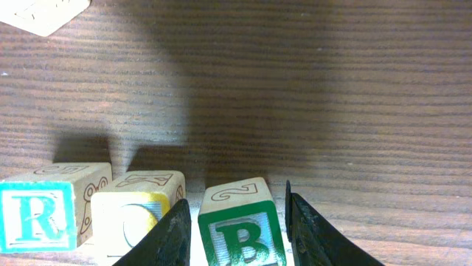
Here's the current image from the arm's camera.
Lining the jaws up with the wooden block located at (131, 204) requires a translation of 39 mm left and 9 mm up.
The camera sees the wooden block located at (131, 204) at a depth of 90 mm.
